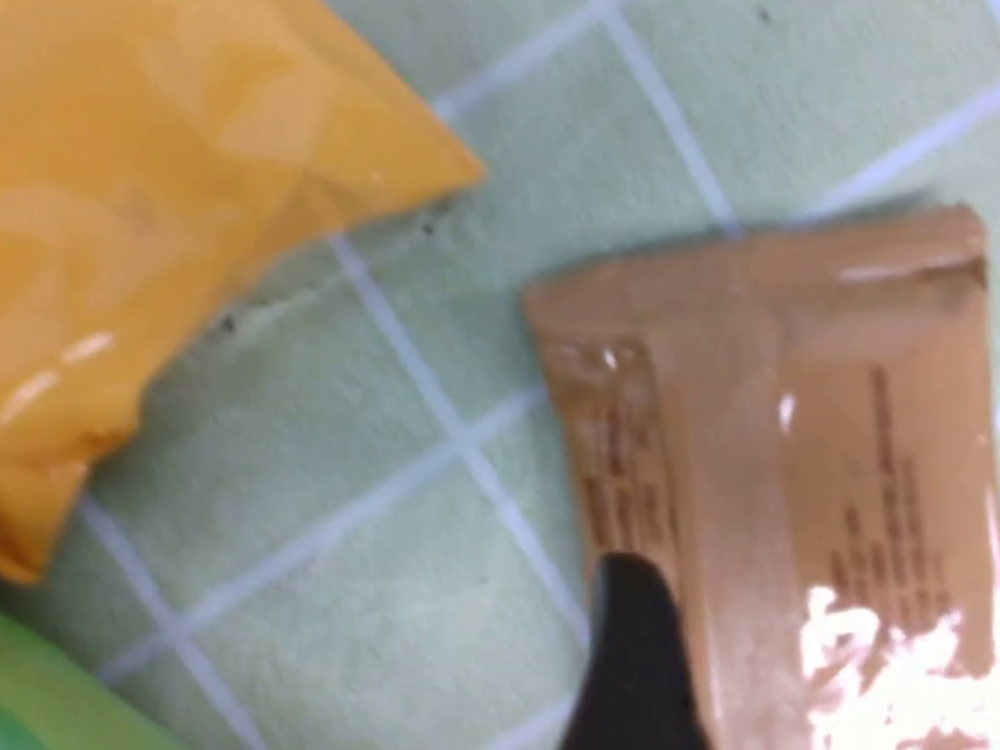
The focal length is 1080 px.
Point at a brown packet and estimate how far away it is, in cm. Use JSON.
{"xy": [779, 483], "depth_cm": 14.3}
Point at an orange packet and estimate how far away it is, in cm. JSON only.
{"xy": [83, 234], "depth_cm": 12.3}
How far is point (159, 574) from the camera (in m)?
0.15
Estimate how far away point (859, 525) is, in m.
0.14
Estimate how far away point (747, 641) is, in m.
0.14
